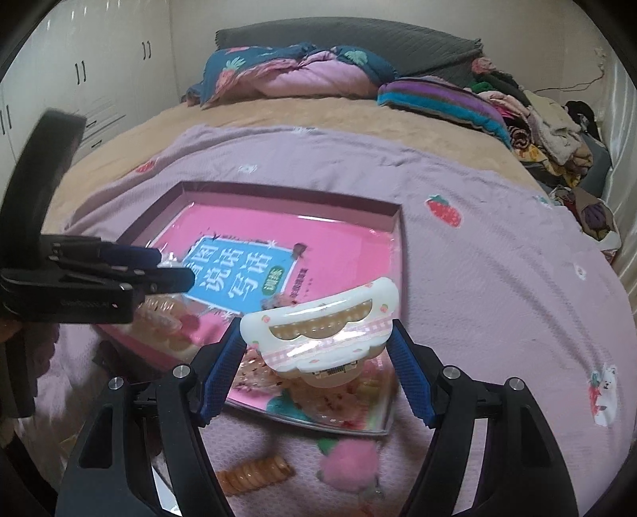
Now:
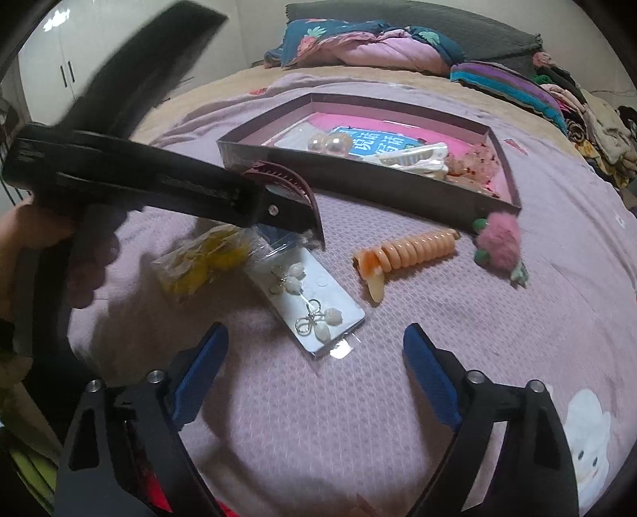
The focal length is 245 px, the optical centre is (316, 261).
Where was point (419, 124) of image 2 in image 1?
[306, 212]
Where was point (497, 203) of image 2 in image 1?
[345, 434]
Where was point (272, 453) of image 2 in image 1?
out of view
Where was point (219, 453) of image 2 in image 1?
out of view
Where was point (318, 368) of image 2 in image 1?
out of view
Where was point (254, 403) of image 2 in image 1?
out of view
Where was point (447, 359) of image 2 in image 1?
on the gripper
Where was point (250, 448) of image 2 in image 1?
out of view
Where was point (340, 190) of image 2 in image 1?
hidden
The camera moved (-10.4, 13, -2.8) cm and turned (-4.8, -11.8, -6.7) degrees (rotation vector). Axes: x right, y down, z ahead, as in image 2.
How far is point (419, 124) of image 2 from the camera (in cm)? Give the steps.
In image 1: (306, 212)
Lens distortion: too large to triangulate
Depth ~ 30.8 cm
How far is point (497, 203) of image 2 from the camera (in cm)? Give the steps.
In image 1: (345, 434)
Lens distortion: too large to triangulate
Depth ~ 14.0 cm
